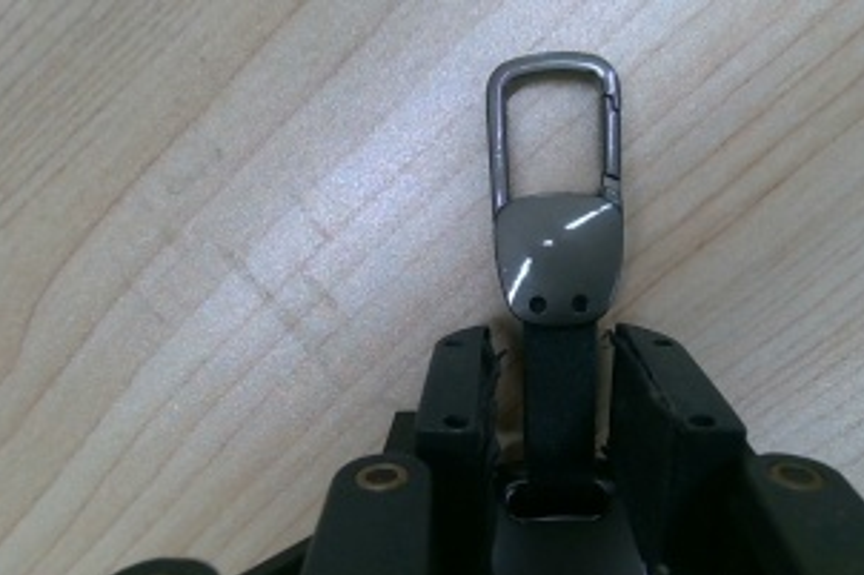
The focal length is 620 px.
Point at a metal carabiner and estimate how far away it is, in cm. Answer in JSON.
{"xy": [559, 230], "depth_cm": 8.5}
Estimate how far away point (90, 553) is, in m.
0.126
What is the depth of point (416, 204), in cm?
10.7
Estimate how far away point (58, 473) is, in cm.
12.3
